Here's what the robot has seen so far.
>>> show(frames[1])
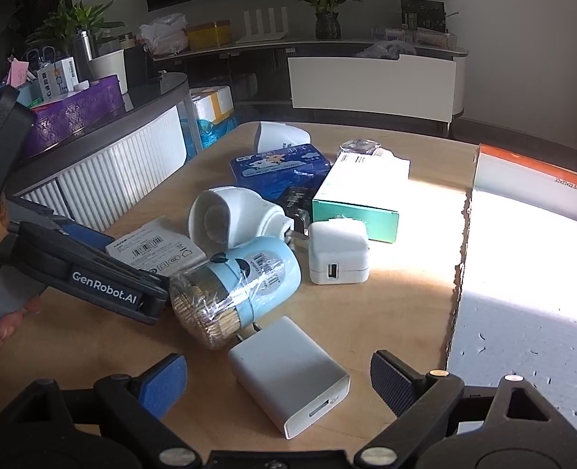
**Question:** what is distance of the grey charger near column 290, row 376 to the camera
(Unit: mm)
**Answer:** 149 millimetres

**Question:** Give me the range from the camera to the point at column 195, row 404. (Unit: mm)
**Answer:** 165 millimetres

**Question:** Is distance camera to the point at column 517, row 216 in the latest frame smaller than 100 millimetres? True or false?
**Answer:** false

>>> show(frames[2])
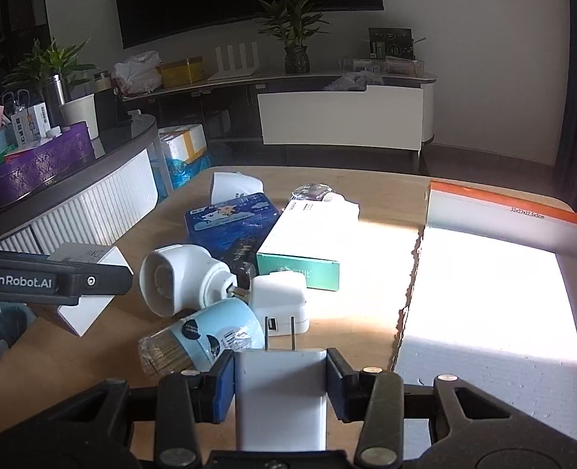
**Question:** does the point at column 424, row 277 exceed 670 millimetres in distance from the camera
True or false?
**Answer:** false

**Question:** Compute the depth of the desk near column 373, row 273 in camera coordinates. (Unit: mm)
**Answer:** 286 millimetres

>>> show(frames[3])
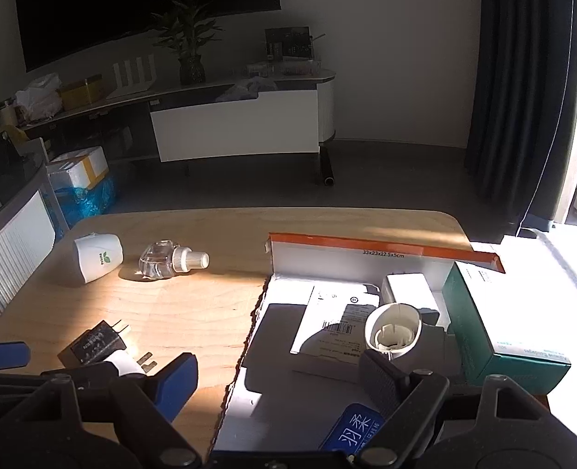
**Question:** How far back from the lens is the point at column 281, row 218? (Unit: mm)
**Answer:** 450 millimetres

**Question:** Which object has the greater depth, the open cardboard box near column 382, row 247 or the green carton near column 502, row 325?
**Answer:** the open cardboard box

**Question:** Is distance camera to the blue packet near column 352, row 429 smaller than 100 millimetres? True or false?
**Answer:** false

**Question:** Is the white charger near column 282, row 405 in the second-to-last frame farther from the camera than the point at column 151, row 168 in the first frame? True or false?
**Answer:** false

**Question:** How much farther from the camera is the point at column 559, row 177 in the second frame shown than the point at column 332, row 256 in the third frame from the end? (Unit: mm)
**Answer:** 978 millimetres

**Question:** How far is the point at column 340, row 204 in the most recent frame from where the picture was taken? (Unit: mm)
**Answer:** 1244 millimetres

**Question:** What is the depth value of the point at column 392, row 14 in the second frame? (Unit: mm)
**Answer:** 1243 millimetres

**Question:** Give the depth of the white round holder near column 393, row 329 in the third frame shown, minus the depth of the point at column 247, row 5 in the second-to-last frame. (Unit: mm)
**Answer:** -1092 millimetres

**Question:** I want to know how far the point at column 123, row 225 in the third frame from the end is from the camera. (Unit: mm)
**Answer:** 320 millimetres

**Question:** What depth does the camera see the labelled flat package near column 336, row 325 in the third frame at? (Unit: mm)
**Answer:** 258 millimetres

